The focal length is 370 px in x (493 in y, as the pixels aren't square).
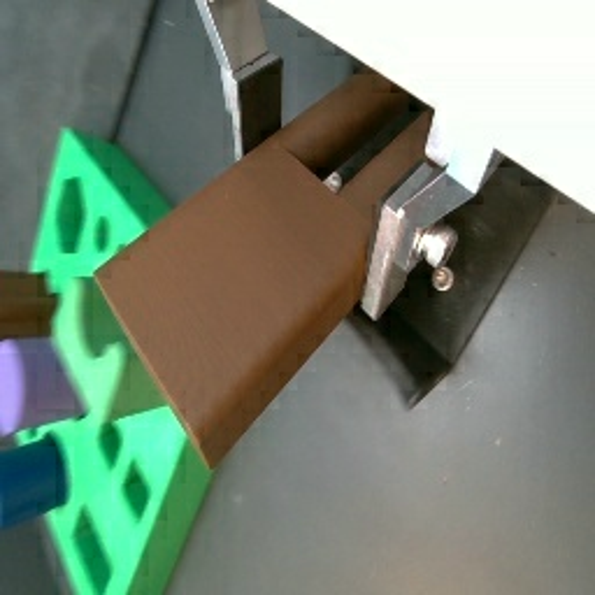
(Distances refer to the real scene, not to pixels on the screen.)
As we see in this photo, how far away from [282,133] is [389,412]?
0.421 ft

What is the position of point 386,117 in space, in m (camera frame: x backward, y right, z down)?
(-0.187, 0.050, -0.071)

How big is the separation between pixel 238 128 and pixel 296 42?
0.393 feet

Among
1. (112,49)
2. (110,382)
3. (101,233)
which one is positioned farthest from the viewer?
(112,49)

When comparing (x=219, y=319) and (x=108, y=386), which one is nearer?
(x=219, y=319)

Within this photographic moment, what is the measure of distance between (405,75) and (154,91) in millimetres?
308

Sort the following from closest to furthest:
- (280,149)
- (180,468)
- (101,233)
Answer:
1. (280,149)
2. (180,468)
3. (101,233)

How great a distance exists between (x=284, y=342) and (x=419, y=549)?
144 mm

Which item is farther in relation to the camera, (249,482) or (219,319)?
(249,482)

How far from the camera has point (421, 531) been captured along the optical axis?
197 mm

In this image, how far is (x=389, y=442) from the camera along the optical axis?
207 millimetres

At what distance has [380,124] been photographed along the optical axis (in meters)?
0.185

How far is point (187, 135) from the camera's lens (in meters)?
0.301

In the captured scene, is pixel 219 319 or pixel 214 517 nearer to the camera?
pixel 219 319

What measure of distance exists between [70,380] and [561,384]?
0.303 metres

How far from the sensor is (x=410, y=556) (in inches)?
7.88

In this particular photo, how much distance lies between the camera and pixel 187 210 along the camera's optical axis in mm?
135

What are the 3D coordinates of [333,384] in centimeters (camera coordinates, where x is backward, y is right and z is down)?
(-22.7, 2.7, 4.0)

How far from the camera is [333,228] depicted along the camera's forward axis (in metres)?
0.133

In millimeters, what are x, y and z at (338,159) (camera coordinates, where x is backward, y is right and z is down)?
(-171, 22, -50)

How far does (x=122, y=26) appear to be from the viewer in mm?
317

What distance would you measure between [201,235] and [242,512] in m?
0.190

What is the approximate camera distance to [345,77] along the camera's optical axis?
224mm
